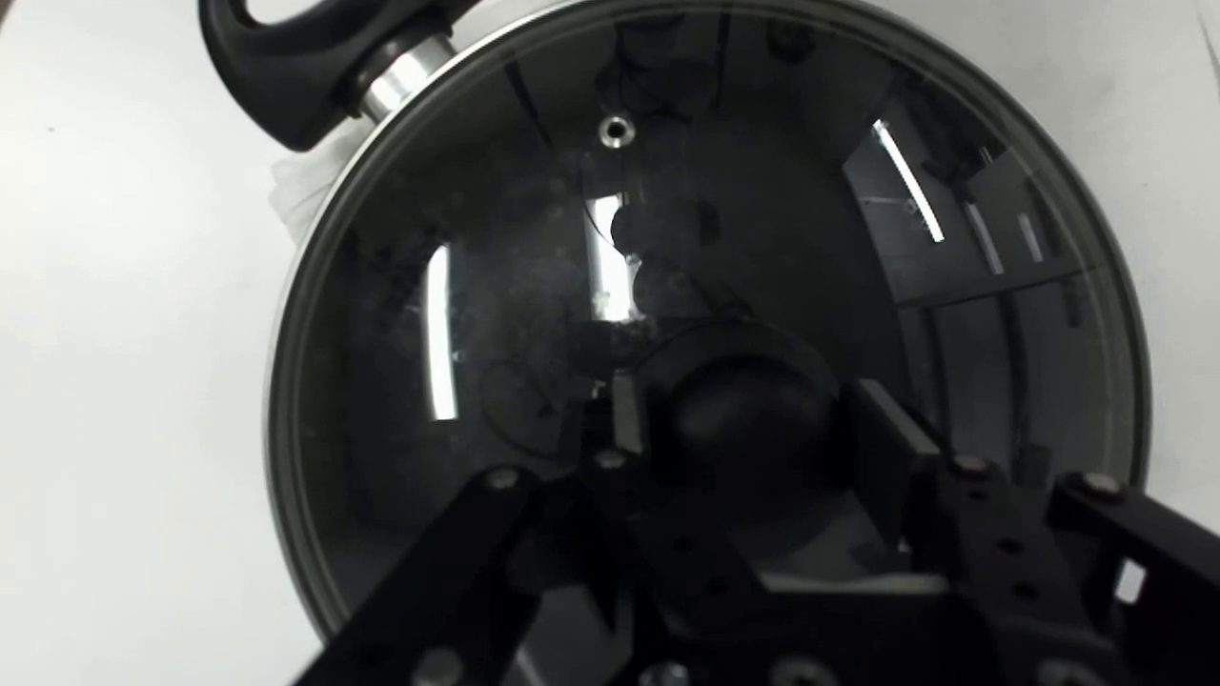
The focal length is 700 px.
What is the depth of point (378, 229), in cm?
20.1
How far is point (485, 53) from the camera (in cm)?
19.2
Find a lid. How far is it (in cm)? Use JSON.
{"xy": [667, 168], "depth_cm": 20.3}
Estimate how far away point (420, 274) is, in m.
0.206
